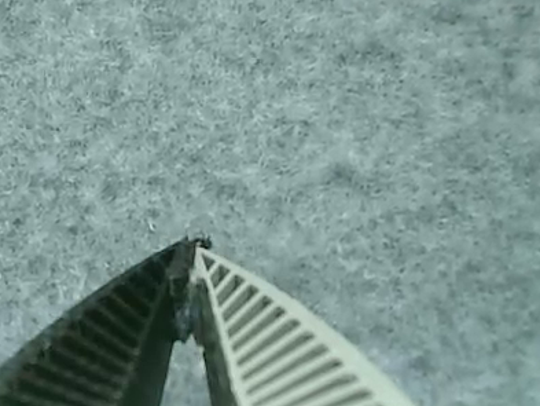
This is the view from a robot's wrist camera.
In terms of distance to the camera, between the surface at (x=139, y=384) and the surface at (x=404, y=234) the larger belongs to the surface at (x=404, y=234).
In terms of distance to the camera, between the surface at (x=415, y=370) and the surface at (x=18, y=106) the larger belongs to the surface at (x=18, y=106).
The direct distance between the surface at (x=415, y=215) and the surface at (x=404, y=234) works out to 5 millimetres.
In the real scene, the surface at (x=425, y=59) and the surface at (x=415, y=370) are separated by 71 millimetres, point to point.
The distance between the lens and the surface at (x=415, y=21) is 152 millimetres.
